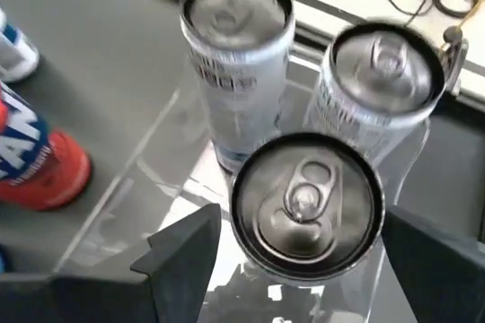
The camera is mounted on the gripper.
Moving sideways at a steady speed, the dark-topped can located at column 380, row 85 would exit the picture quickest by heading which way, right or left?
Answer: Right.
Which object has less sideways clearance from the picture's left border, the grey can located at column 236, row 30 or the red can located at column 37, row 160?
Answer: The red can.
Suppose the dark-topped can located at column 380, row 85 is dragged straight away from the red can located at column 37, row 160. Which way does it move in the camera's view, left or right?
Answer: Right.
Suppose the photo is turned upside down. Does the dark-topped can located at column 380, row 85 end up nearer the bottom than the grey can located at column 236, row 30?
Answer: No.
